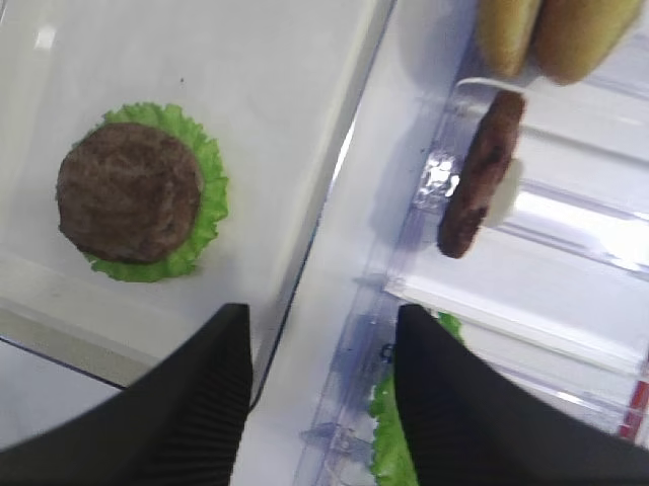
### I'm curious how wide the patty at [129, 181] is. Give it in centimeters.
around 9.0 cm

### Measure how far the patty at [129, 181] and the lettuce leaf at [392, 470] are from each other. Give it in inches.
around 9.2 in

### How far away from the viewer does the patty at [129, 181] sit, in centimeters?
around 30.9 cm

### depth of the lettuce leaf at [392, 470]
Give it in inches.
around 11.2 in

